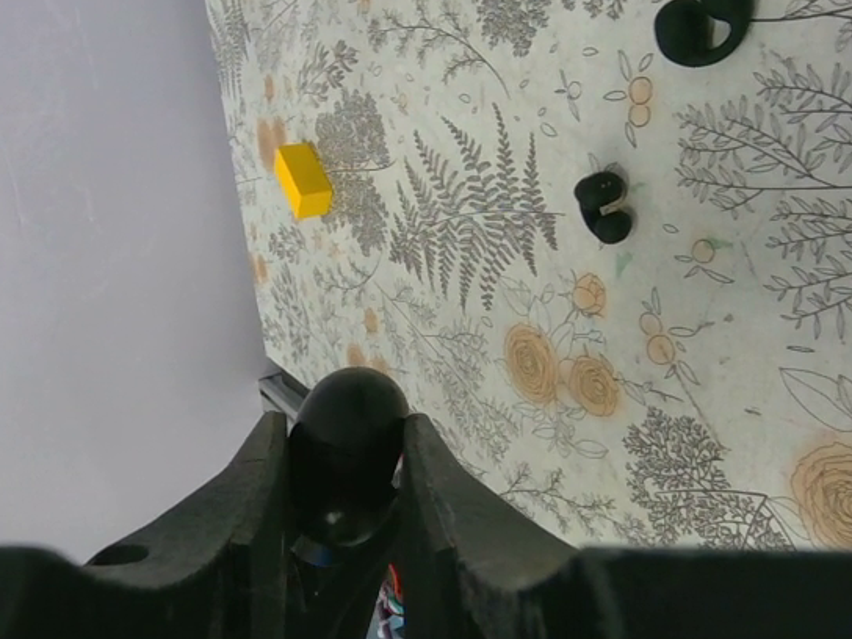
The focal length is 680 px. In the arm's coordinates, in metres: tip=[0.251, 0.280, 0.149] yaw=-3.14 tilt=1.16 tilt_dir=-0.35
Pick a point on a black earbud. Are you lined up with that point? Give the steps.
Black earbud: pixel (600, 191)
Spot straight below the gripper: (786, 296)
Gap right in the picture ≈ -0.069 m
Gap up in the picture ≈ 0.013 m
Picture right, in the arm's axes = (cos(yaw), sin(yaw)) = (cos(-3.14), sin(-3.14)) = (-1.000, -0.002)
Picture up, in the arm's axes = (-sin(yaw), cos(yaw)) = (0.002, -1.000)
Move = gap right * picture right + gap up * picture up = -0.069 * (-1.000, -0.002) + 0.013 * (0.002, -1.000) = (0.069, -0.013) m
Goal = tip + move = (0.251, 0.280) + (0.069, -0.013) = (0.320, 0.267) m
Length of the move = sqrt(0.069^2 + (-0.013)^2) = 0.070 m
Lined up (within 0.02 m)? 0.070 >= 0.02, so no
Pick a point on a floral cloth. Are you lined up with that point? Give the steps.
Floral cloth: pixel (719, 384)
Spot straight below the gripper: (786, 296)
Gap right in the picture ≈ -0.011 m
Gap up in the picture ≈ -0.038 m
Picture right, in the arm's axes = (cos(yaw), sin(yaw)) = (cos(-3.14), sin(-3.14)) = (-1.000, -0.002)
Picture up, in the arm's axes = (-sin(yaw), cos(yaw)) = (0.002, -1.000)
Move = gap right * picture right + gap up * picture up = -0.011 * (-1.000, -0.002) + (-0.038) * (0.002, -1.000) = (0.011, 0.038) m
Goal = tip + move = (0.251, 0.280) + (0.011, 0.038) = (0.262, 0.318) m
Length of the move = sqrt(0.011^2 + 0.038^2) = 0.040 m
Lined up (within 0.02 m)? 0.040 >= 0.02, so no
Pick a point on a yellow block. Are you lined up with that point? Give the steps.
Yellow block: pixel (301, 173)
Spot straight below the gripper: (786, 296)
Gap right in the picture ≈ -0.342 m
Gap up in the picture ≈ -0.056 m (measured parallel to the ground, though from here the point appears above the landing spot)
Picture right, in the arm's axes = (cos(yaw), sin(yaw)) = (cos(-3.14), sin(-3.14)) = (-1.000, -0.002)
Picture up, in the arm's axes = (-sin(yaw), cos(yaw)) = (0.002, -1.000)
Move = gap right * picture right + gap up * picture up = -0.342 * (-1.000, -0.002) + (-0.056) * (0.002, -1.000) = (0.342, 0.057) m
Goal = tip + move = (0.251, 0.280) + (0.342, 0.057) = (0.593, 0.337) m
Length of the move = sqrt(0.342^2 + 0.057^2) = 0.347 m
Lined up (within 0.02 m)? 0.347 >= 0.02, so no
